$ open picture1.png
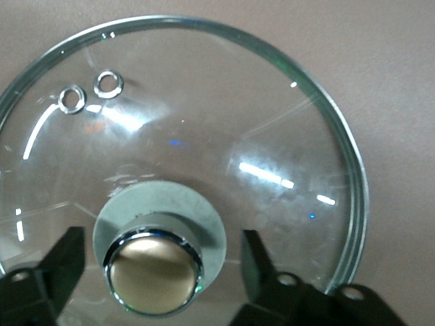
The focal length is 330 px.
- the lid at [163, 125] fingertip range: 71 mm
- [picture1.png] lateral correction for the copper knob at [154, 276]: Left by 3 mm
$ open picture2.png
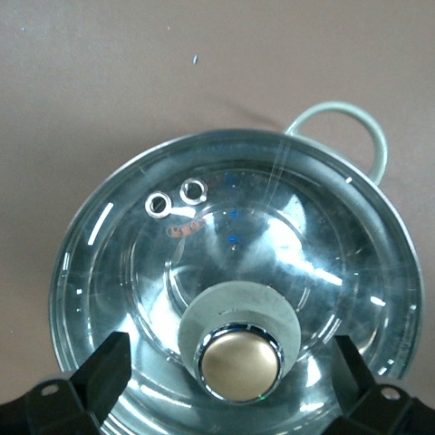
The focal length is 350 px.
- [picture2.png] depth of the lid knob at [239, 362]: 165 mm
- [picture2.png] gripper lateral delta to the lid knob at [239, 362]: Right by 4 mm
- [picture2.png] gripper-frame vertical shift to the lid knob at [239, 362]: Down by 4 mm
